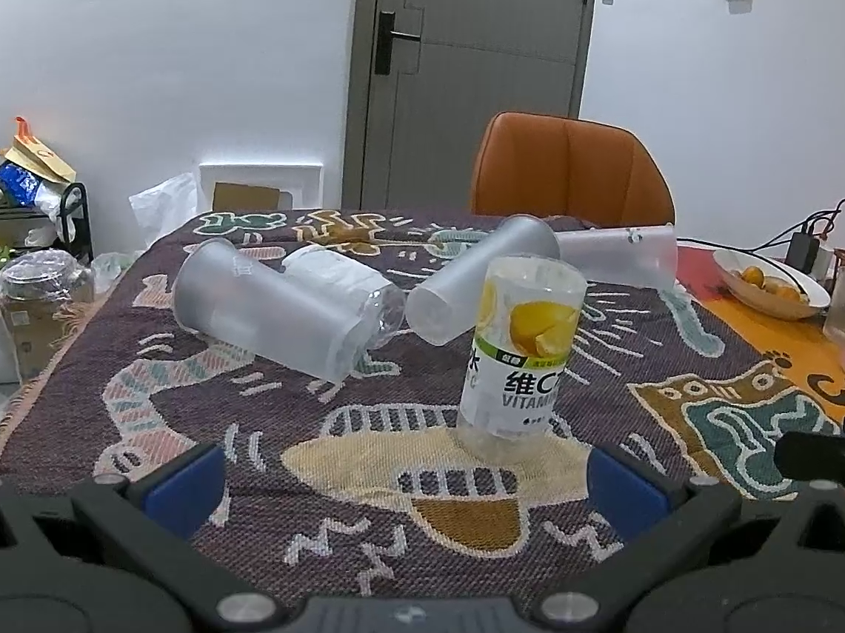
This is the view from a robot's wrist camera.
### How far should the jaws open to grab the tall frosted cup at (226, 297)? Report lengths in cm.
6.3

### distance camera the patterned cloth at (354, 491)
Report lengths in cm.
31.7

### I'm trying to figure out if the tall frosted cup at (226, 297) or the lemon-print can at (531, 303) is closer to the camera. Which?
lemon-print can

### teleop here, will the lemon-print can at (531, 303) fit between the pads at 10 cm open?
yes

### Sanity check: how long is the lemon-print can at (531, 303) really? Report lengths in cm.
12.6

